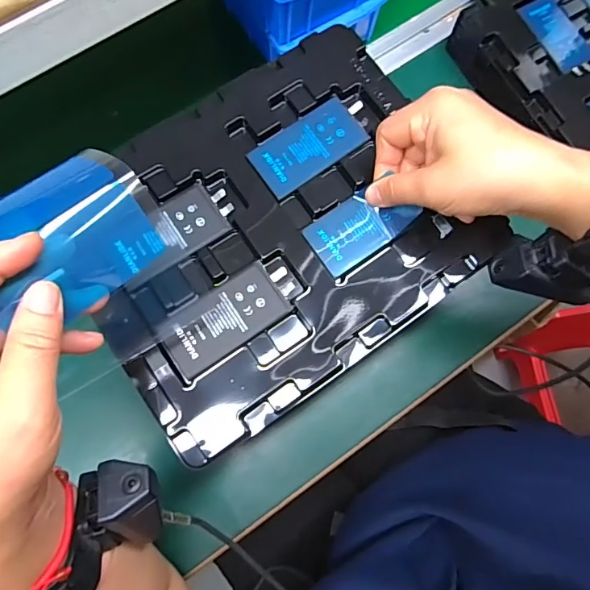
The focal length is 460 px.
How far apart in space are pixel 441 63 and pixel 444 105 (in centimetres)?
29.5

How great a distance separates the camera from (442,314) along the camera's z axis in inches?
18.14

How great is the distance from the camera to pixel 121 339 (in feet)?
1.00

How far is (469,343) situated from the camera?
17.76 inches

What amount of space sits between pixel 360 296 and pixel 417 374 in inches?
6.45

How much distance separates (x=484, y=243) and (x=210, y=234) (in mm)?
195

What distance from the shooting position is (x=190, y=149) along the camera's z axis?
340 millimetres

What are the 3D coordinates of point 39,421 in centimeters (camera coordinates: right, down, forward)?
(-10.1, 5.0, 18.3)

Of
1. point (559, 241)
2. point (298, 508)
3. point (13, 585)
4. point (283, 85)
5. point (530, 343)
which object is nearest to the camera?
point (13, 585)

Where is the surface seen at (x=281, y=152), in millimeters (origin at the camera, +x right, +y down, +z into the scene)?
(-10, -105, 341)

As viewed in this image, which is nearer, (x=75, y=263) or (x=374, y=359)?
(x=75, y=263)

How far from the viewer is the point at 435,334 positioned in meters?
0.45

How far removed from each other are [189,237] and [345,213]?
11.3 cm

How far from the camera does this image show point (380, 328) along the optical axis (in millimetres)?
313

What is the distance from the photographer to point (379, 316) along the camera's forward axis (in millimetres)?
313

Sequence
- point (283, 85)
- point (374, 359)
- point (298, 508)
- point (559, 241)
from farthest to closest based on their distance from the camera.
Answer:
point (298, 508) → point (374, 359) → point (283, 85) → point (559, 241)

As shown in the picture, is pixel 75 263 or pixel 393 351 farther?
pixel 393 351

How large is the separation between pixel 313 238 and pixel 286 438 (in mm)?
195

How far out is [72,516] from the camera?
248mm

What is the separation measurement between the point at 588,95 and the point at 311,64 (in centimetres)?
30.3

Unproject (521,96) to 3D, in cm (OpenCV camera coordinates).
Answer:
(22.7, -20.0, 46.5)

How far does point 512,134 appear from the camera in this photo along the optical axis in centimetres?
26.0

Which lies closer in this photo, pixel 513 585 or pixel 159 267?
pixel 513 585
